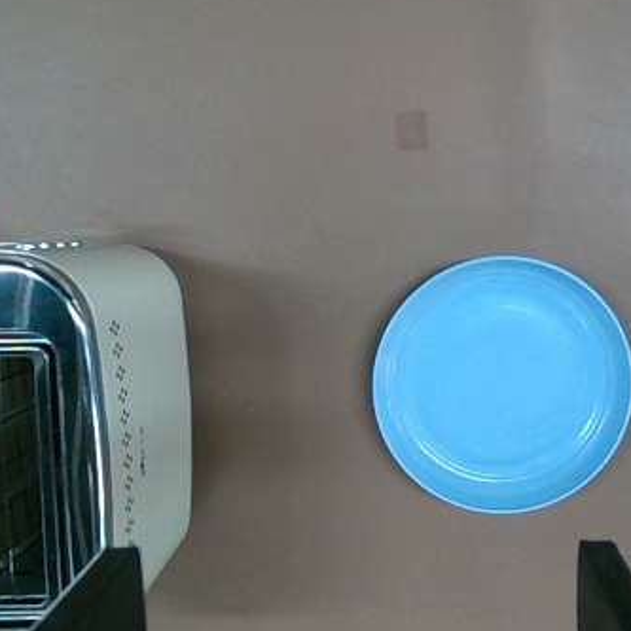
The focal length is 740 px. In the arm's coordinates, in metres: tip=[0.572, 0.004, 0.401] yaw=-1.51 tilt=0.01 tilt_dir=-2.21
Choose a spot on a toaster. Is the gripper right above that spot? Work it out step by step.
Toaster: at (50, 345)
Where the gripper would land: (394, 317)
Error right in the picture ≈ -0.180 m
Error up in the picture ≈ 0.010 m, ignoring height (the point only appears below the landing spot because of the viewpoint)
Picture right, in the arm's axes = (cos(yaw), sin(yaw)) = (cos(-1.51), sin(-1.51)) = (0.061, -0.998)
Picture up, in the arm's axes = (-sin(yaw), cos(yaw)) = (0.998, 0.061)
Move = error right × picture right + error up × picture up = -0.180 × (0.061, -0.998) + 0.010 × (0.998, 0.061) = (-0.001, 0.180) m
New position = tip + move = (0.572, 0.004) + (-0.001, 0.180) = (0.571, 0.184) m
Distance to move = √((-0.001)² + 0.180²) = 0.180 m
Lined up (within 0.02 m)? 0.180 ≥ 0.02, so no
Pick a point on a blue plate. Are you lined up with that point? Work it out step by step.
Blue plate: at (504, 359)
Where the gripper would land: (394, 317)
Error right in the picture ≈ 0.085 m
Error up in the picture ≈ -0.036 m
Picture right, in the arm's axes = (cos(yaw), sin(yaw)) = (cos(-1.51), sin(-1.51)) = (0.061, -0.998)
Picture up, in the arm's axes = (-sin(yaw), cos(yaw)) = (0.998, 0.061)
Move = error right × picture right + error up × picture up = 0.085 × (0.061, -0.998) + (-0.036) × (0.998, 0.061) = (-0.031, -0.087) m
New position = tip + move = (0.572, 0.004) + (-0.031, -0.087) = (0.541, -0.083) m
Distance to move = √((-0.031)² + (-0.087)²) = 0.092 m
Lined up (within 0.02 m)? 0.092 ≥ 0.02, so no
